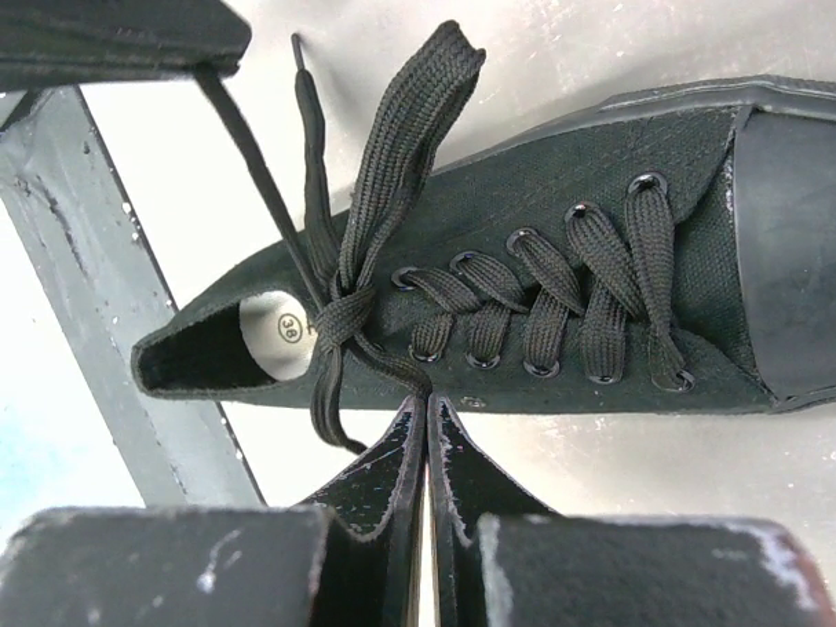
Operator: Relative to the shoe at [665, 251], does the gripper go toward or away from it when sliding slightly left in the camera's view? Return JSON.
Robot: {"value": "away from"}
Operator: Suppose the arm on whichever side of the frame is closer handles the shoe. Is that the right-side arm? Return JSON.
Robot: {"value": "yes"}
